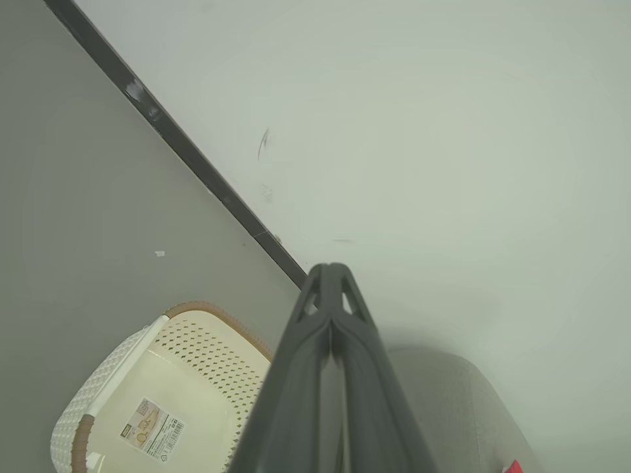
<question>What's the distance to the seat located at (441, 401) from the camera position? Use centimetres. Just the number.</question>
<answer>63.5</answer>
<question>Can you tell how far point (468, 380) is from the camera? Use centimetres. Just the number.</question>
<answer>66.8</answer>
<question>What's the camera's distance to point (202, 452)? Use centimetres. Just the number.</question>
<answer>48.3</answer>
<question>Camera-to-point (183, 104) range? Use centimetres. Just the number.</question>
<answer>57.1</answer>
<question>What distance separates point (134, 226) from the camera? Use centimetres. Just the number.</question>
<answer>50.0</answer>
<question>distance from camera to point (488, 270)? Use centimetres. Just the number.</question>
<answer>63.1</answer>
<question>how far away is point (451, 450) from the camera in this shot
Use centimetres. Just the number.</question>
<answer>56.3</answer>
